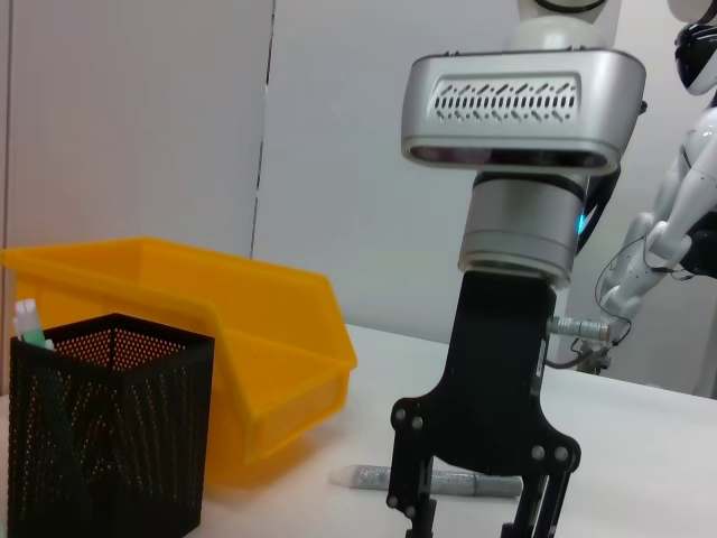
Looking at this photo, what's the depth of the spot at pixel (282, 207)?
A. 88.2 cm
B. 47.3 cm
A.
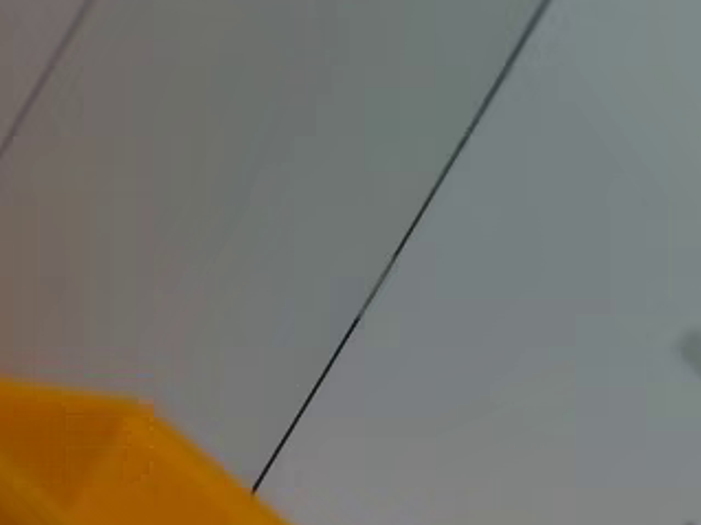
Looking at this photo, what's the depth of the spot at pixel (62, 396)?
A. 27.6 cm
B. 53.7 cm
B.
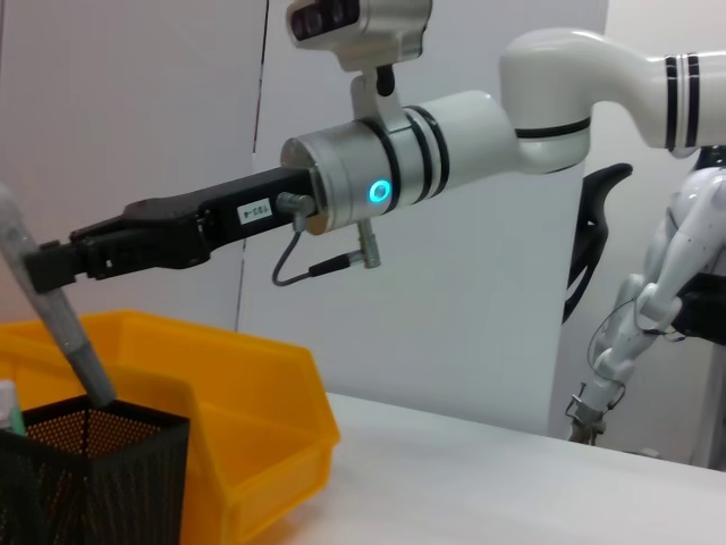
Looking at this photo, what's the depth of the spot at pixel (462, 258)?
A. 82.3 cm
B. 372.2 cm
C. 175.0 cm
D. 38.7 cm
A.
